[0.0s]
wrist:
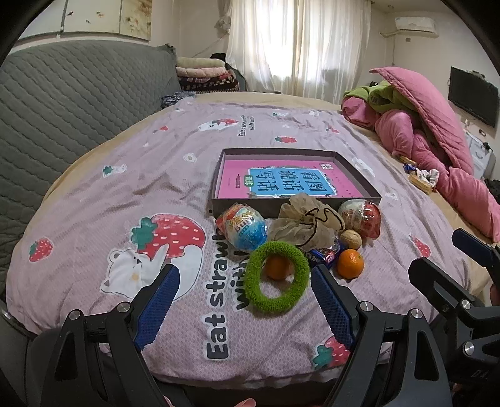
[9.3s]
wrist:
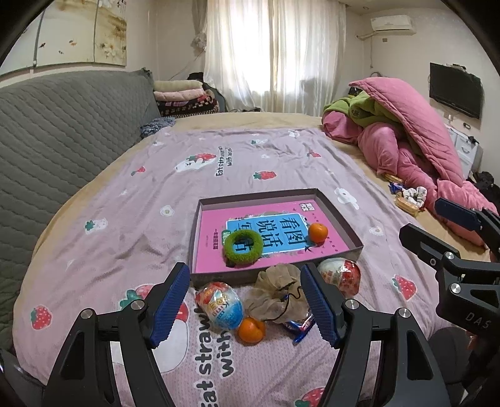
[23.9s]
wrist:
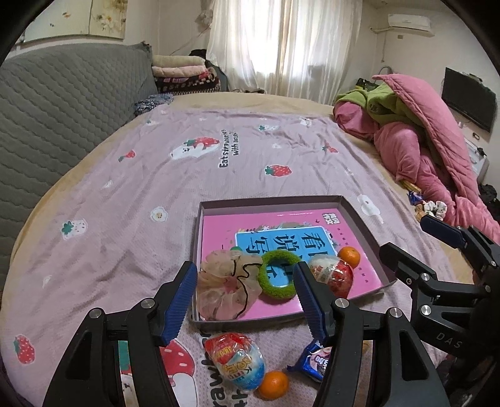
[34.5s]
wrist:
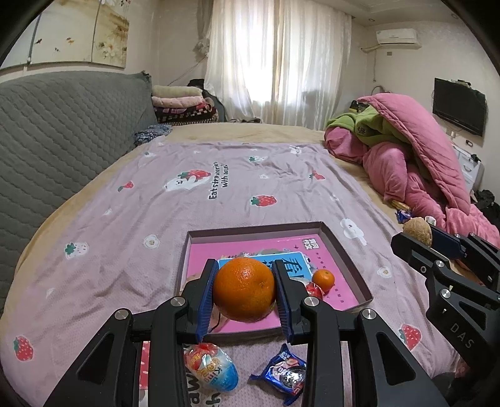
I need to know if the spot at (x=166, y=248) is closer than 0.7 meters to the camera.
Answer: yes
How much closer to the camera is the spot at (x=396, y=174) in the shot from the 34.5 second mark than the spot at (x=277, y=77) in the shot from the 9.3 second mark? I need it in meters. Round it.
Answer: 1.74 meters
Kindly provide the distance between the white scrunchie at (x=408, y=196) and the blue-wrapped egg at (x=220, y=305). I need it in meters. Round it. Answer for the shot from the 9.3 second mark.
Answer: 0.63 meters
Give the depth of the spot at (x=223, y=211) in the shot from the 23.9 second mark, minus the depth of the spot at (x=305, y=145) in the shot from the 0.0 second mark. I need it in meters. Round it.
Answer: -0.19 meters
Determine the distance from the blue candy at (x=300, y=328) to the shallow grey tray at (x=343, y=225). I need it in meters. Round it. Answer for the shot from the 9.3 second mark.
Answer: 0.24 meters
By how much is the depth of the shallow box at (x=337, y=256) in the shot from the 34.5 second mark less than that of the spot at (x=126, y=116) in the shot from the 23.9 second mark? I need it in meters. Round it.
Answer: 0.54 meters
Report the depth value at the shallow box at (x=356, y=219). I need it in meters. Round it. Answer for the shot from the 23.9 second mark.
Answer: 0.34 meters
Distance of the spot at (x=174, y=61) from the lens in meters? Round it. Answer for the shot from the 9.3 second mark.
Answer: 1.94 meters
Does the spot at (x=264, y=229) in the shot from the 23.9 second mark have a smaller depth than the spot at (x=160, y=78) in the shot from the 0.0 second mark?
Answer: yes
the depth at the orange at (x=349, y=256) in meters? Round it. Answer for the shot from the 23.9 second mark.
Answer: 0.27 meters
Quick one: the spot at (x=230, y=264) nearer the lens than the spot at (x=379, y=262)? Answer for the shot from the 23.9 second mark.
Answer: yes
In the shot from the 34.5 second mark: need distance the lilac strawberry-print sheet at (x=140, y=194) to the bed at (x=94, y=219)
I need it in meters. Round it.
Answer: 0.17 meters
